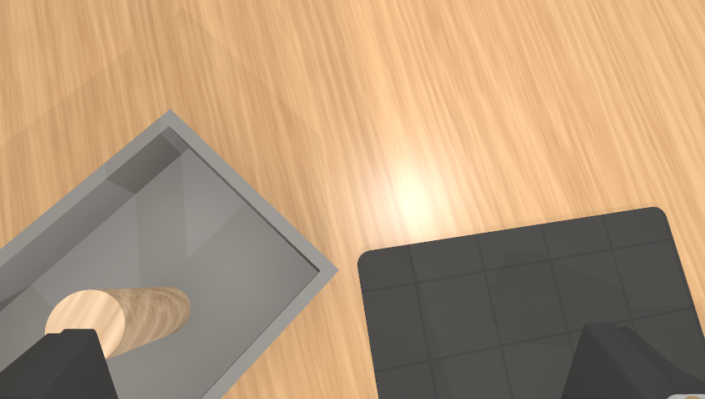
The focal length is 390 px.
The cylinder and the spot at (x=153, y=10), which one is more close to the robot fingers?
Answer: the cylinder
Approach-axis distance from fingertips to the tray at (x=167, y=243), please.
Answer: 147 millimetres
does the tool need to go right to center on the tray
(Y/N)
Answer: N
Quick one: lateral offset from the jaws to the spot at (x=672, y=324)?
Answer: right: 226 millimetres
